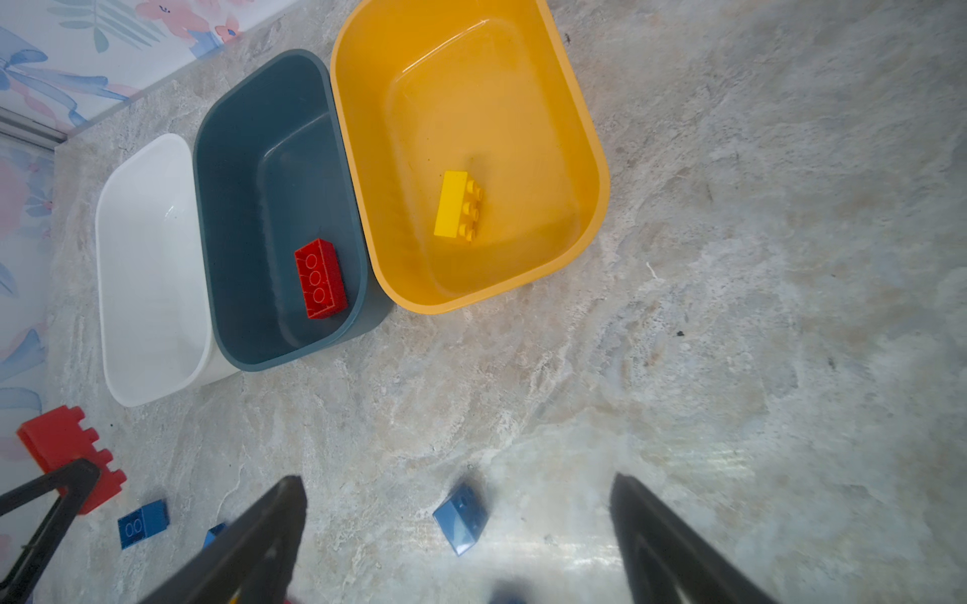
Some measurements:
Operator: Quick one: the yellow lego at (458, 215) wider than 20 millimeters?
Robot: yes
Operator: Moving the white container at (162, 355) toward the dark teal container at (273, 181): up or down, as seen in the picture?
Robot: up
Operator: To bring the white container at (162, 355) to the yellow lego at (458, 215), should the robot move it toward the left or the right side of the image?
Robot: right
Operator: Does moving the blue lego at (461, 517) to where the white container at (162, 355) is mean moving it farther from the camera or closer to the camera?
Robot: farther
